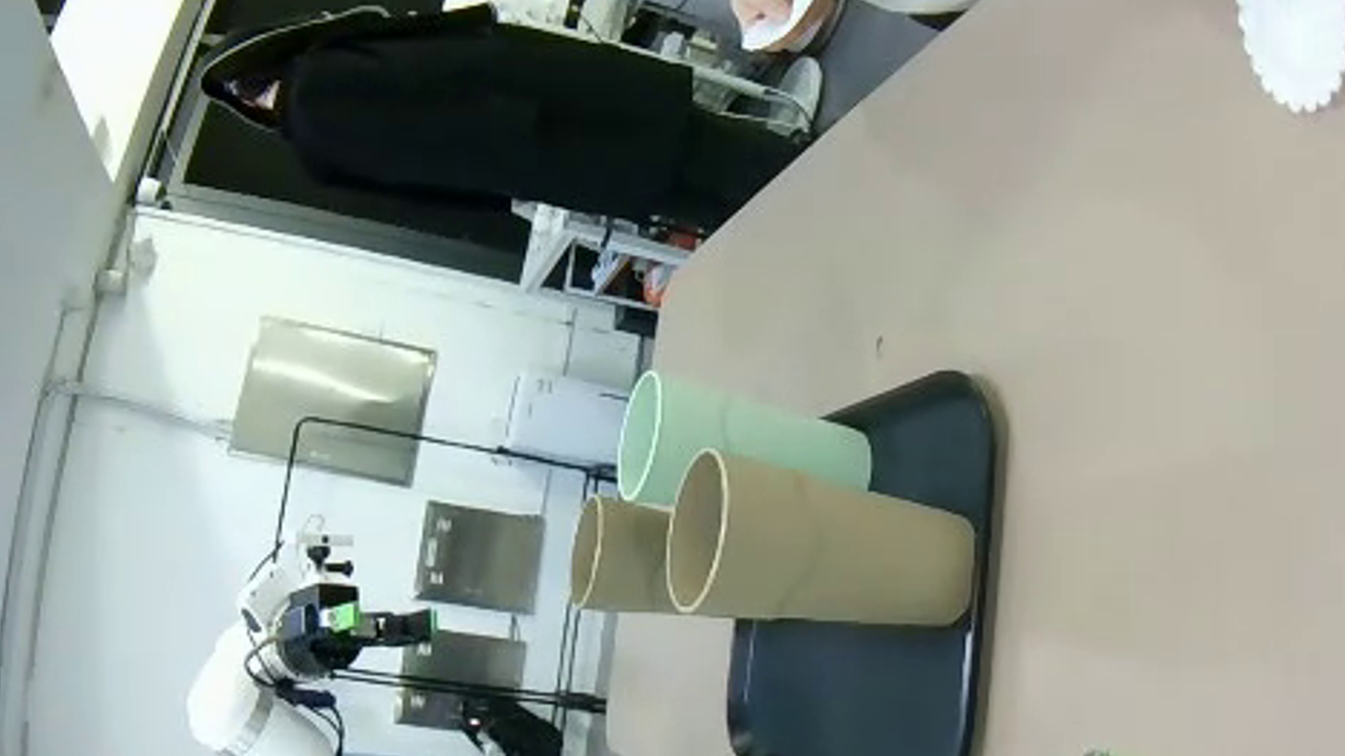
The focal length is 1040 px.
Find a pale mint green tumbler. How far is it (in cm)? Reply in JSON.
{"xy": [682, 418], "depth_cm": 63.3}
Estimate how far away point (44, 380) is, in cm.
325.2
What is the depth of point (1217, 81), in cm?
44.8
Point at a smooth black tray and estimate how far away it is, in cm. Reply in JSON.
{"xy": [846, 711], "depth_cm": 68.2}
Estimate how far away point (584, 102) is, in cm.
234.0
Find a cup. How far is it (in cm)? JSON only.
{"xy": [771, 541], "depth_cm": 50.7}
